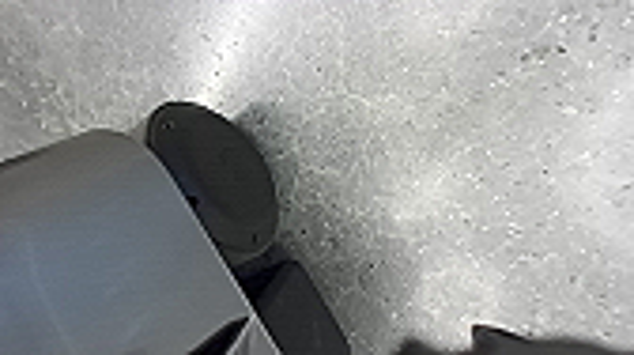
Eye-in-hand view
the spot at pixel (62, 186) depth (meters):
0.146
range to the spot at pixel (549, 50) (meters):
0.247
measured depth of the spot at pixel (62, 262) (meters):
0.131
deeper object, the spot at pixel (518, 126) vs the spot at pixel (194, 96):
spot at pixel (194, 96)
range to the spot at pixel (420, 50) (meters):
0.274
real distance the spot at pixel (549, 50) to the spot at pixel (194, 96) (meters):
0.313
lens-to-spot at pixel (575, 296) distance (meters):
0.277
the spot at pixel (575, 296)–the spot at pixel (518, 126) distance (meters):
0.148
